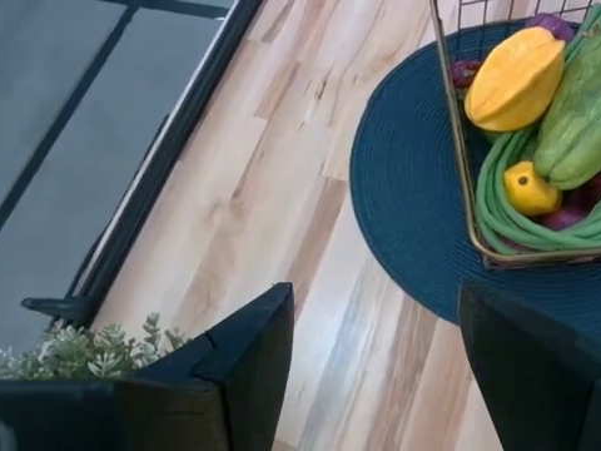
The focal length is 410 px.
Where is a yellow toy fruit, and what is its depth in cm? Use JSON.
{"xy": [516, 82], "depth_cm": 34.4}
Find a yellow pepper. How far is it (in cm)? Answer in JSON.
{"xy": [532, 196], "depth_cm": 33.1}
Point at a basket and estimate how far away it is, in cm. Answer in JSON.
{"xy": [488, 19], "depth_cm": 50.7}
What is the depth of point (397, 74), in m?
0.500
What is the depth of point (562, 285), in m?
0.378
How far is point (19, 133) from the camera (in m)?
1.822
